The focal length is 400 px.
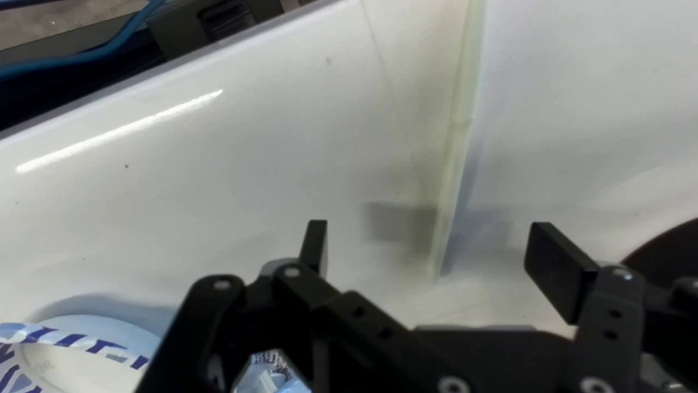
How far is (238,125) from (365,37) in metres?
0.063

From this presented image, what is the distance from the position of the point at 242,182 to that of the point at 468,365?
0.427 ft

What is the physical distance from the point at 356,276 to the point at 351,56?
0.367 feet

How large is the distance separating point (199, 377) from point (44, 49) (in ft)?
1.185

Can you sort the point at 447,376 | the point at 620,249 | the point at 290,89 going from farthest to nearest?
1. the point at 620,249
2. the point at 290,89
3. the point at 447,376

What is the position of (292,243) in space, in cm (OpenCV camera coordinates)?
(-3.0, 2.3, 20.0)

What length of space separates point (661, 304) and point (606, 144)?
0.077 m

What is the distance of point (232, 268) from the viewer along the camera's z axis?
8.24 inches

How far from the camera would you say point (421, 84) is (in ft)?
0.510

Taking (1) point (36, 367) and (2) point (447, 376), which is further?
(1) point (36, 367)

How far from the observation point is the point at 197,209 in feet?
0.625

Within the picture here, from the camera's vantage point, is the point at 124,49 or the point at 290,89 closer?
the point at 290,89

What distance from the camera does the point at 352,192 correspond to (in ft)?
0.600

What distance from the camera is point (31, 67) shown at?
298 millimetres

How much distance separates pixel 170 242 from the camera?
0.201 m

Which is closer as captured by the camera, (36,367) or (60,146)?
(60,146)

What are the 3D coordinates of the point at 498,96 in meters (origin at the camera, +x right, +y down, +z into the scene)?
(0.057, -0.040, 0.157)

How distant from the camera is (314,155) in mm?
173

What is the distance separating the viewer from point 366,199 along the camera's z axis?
185 millimetres

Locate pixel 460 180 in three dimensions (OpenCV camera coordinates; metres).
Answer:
(0.048, -0.008, 0.177)

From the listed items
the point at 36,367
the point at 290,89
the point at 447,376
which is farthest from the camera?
the point at 36,367

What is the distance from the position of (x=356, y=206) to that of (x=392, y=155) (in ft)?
0.101

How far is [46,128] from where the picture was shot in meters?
0.172
